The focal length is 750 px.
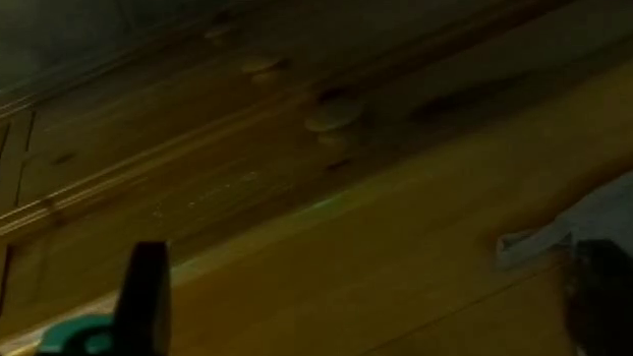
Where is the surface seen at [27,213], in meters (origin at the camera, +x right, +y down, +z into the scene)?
(-0.214, 0.026, 0.535)

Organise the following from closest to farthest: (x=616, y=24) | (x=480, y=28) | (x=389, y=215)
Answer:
(x=389, y=215)
(x=616, y=24)
(x=480, y=28)

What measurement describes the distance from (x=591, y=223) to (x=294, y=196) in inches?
5.84

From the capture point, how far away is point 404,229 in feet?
1.204

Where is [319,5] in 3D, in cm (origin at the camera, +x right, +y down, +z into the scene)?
(0.2, -20.8, 90.4)

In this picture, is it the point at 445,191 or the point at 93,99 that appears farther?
the point at 93,99

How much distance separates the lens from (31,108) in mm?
883

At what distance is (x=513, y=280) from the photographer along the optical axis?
395 millimetres

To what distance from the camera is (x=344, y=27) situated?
76.4cm

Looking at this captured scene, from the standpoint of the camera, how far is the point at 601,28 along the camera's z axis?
551 millimetres

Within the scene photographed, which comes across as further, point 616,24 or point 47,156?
point 47,156

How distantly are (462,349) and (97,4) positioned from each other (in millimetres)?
896

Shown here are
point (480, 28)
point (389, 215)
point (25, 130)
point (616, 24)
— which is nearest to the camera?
point (389, 215)

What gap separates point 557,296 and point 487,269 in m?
0.046

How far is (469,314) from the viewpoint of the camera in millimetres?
395

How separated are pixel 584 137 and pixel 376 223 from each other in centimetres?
11.1

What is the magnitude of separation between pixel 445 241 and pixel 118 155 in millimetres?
321

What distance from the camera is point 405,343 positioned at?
0.389 m

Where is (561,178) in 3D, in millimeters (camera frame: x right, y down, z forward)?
(119, 0, 384)

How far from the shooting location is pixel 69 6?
1.102 meters

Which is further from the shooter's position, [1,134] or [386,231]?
[1,134]

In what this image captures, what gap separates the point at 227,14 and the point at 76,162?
48.1 cm

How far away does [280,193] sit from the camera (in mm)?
372
